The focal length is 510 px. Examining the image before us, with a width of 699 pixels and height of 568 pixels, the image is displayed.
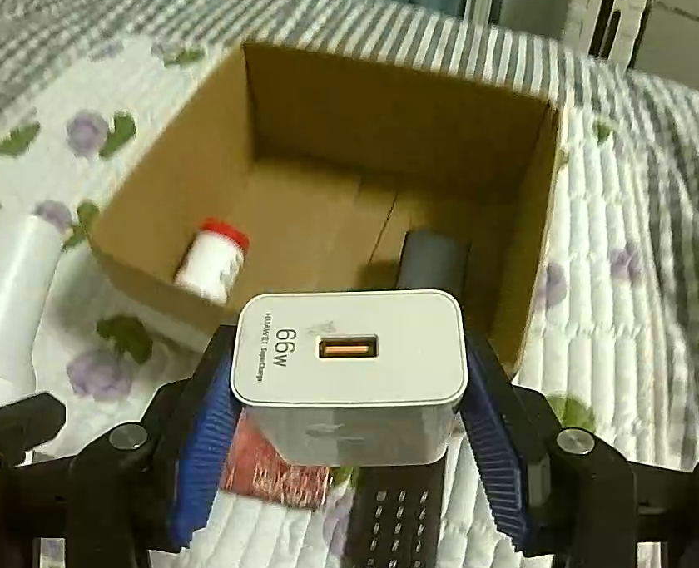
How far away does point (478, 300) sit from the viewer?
1.086 ft

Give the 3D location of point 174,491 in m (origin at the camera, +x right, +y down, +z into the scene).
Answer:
(-0.026, 0.032, 0.070)

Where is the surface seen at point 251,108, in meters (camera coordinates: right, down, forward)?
(-0.075, -0.131, 0.367)

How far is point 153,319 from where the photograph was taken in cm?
28.1

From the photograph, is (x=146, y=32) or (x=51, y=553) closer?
(x=51, y=553)

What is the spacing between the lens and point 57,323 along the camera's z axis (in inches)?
12.35

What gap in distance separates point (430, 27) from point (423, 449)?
52.5 centimetres

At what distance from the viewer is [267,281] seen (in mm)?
348

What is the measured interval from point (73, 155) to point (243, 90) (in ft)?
0.56

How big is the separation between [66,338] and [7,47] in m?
0.38

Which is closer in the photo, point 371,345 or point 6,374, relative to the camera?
point 371,345

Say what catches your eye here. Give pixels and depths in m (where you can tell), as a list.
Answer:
- box [171,190]: 0.300 m
- red cap [225,232]: 0.330 m
- dark power bank [433,260]: 0.312 m
- flowered quilt [686,314]: 0.297 m
- red packet [279,472]

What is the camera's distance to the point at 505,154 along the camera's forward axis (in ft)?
1.09

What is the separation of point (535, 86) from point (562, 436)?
46.4 cm

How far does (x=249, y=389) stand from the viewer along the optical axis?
0.10m

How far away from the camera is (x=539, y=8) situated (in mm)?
1812

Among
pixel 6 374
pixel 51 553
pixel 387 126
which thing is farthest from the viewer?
pixel 387 126

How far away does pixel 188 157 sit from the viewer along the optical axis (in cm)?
30.8
